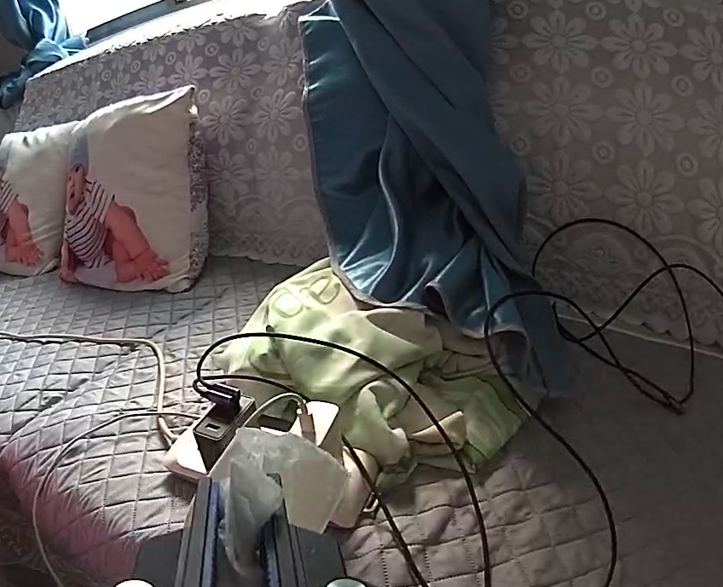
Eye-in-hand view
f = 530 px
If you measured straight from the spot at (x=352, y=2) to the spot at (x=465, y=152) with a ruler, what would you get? Best guess: 281 millimetres.
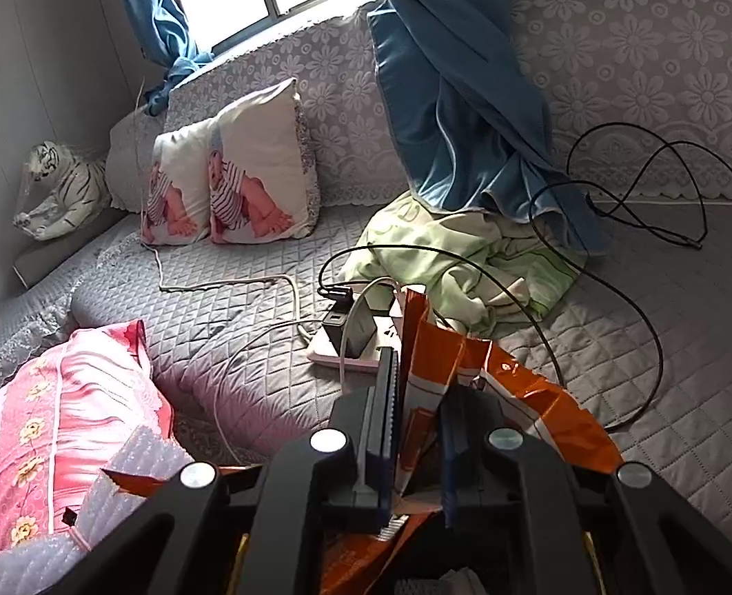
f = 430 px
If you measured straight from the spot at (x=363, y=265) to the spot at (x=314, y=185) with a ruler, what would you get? Best guess: 442 millimetres.
